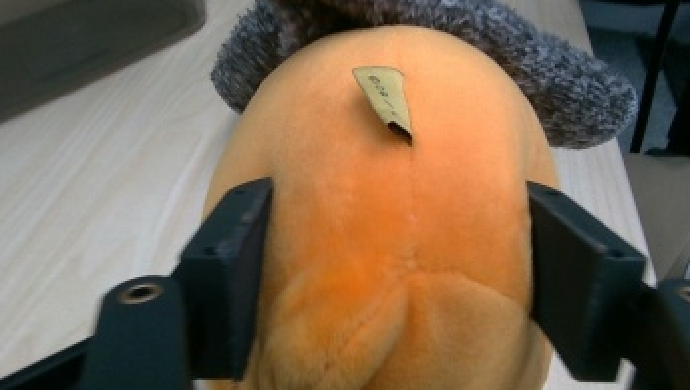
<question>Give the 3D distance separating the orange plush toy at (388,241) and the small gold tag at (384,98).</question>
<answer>0.028 m.</answer>
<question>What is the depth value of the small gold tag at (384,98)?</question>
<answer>0.084 m.</answer>
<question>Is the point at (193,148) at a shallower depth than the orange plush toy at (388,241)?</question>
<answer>No.</answer>
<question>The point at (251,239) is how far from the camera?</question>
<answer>0.077 m.</answer>
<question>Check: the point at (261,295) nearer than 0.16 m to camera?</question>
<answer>Yes.</answer>
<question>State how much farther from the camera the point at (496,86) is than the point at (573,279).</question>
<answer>0.022 m.</answer>
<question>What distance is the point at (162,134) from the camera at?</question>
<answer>0.252 m.</answer>
